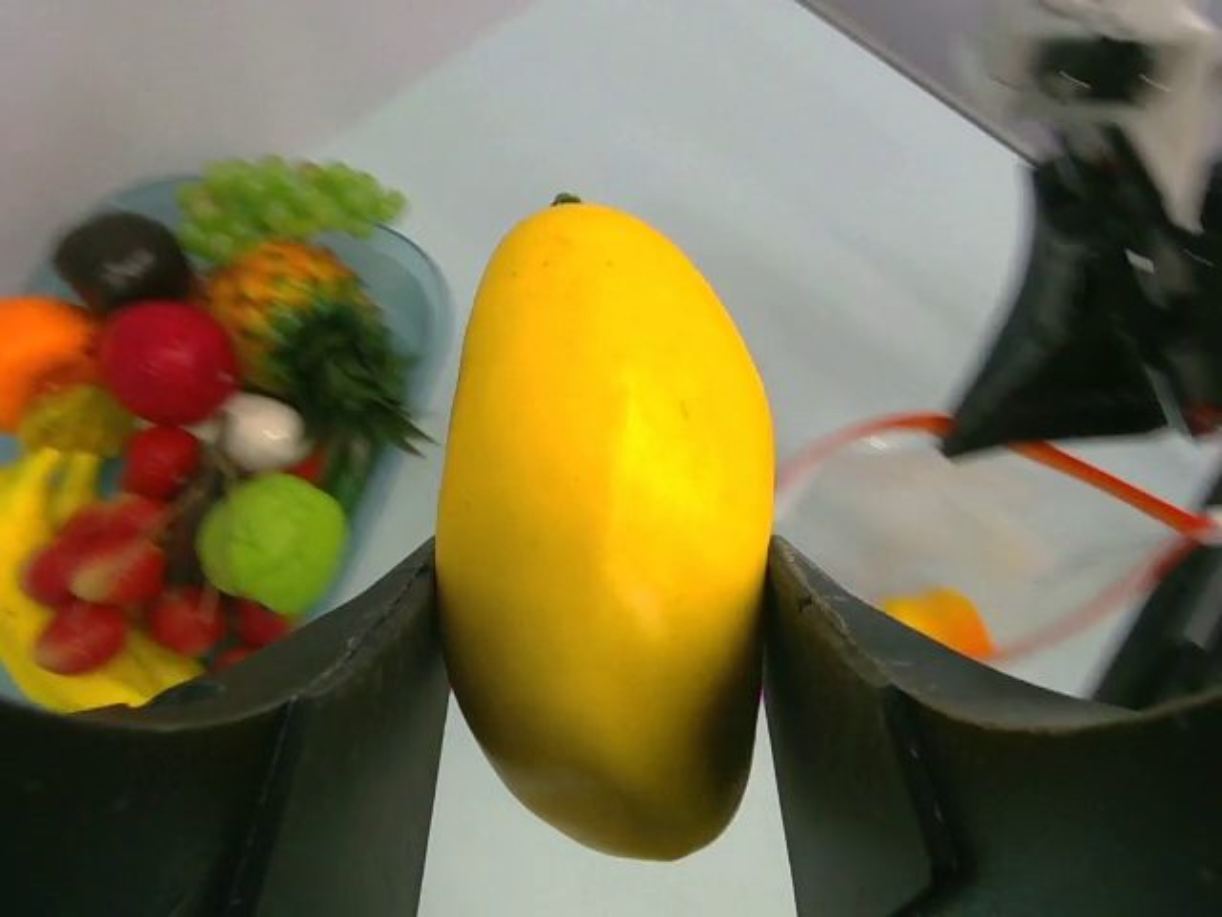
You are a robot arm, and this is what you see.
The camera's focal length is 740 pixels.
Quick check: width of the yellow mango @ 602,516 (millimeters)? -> The real-world width of the yellow mango @ 602,516 is close to 53 mm.
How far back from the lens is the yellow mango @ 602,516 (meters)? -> From the lens, the yellow mango @ 602,516 is about 0.10 m away.
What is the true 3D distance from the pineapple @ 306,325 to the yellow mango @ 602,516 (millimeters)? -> Measured in 3D, the distance from the pineapple @ 306,325 to the yellow mango @ 602,516 is 375 mm.
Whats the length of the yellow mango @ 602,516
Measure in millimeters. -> The overall length of the yellow mango @ 602,516 works out to 103 mm.
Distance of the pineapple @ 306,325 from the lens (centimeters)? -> Seen from the camera, the pineapple @ 306,325 lies at a depth of 42 cm.
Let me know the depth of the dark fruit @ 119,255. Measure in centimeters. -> Relative to the camera, the dark fruit @ 119,255 sits at a depth of 40 cm.
